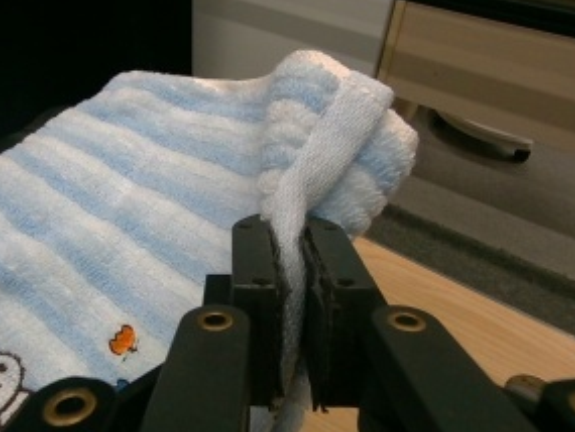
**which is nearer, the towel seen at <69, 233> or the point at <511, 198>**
The towel seen at <69, 233>

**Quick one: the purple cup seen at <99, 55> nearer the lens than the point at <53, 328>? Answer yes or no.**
I can't spot any purple cup.

